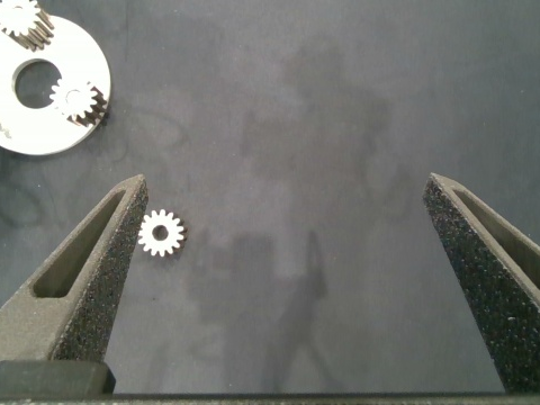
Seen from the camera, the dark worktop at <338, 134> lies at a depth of 36 cm.
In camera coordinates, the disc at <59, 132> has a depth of 34 cm.
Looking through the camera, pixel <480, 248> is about 10 cm away.
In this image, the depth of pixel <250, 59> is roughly 36 cm.
